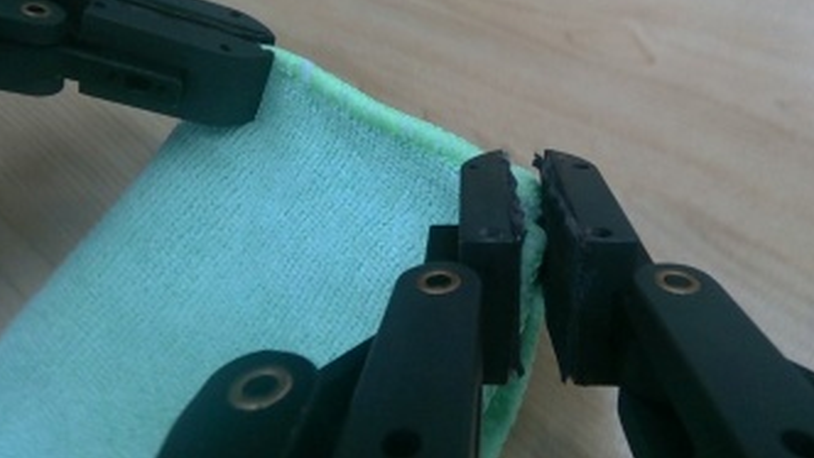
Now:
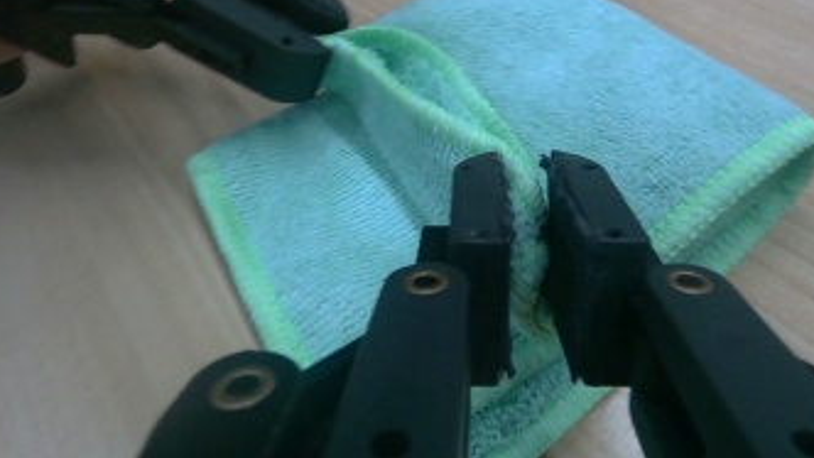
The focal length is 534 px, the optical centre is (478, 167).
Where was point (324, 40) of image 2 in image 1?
moved
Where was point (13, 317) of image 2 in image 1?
out of view
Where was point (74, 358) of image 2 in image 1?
out of view
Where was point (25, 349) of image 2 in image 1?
out of view
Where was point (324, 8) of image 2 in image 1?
moved
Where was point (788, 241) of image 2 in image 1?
out of view
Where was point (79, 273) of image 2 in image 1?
out of view
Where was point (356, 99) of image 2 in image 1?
moved
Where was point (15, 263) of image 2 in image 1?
out of view
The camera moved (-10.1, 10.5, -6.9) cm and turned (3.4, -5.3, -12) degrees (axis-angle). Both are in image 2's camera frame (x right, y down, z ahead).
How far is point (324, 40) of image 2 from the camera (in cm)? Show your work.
Same point in image 1: it moved, so can't triangulate
Estimated depth ~ 14.8 cm
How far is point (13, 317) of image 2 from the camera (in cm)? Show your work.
Same point in image 1: out of view, so can't triangulate
Estimated depth ~ 14.9 cm
